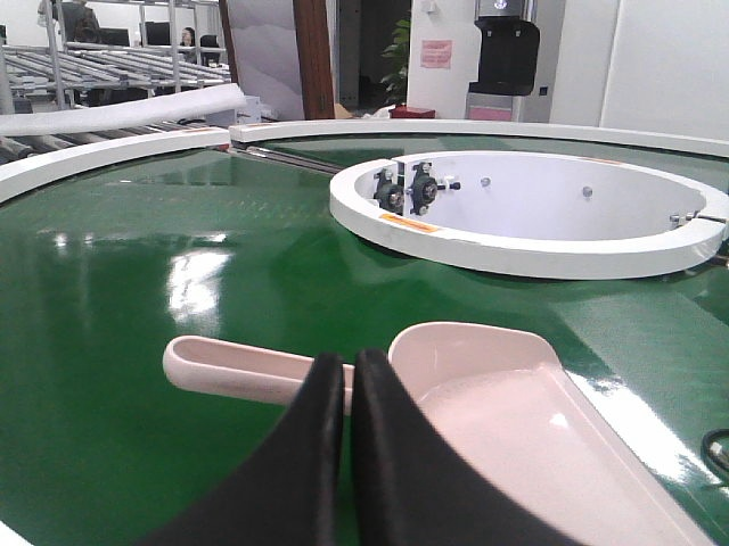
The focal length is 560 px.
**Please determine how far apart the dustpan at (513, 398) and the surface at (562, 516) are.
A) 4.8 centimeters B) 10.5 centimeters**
B

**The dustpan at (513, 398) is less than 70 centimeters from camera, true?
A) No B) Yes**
B

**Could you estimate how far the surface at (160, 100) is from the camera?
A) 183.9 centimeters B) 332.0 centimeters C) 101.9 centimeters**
A

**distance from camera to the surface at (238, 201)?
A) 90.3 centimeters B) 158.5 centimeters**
A

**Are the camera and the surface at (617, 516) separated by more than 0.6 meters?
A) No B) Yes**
A

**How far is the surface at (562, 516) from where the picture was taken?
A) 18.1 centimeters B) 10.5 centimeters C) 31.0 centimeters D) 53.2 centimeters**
C

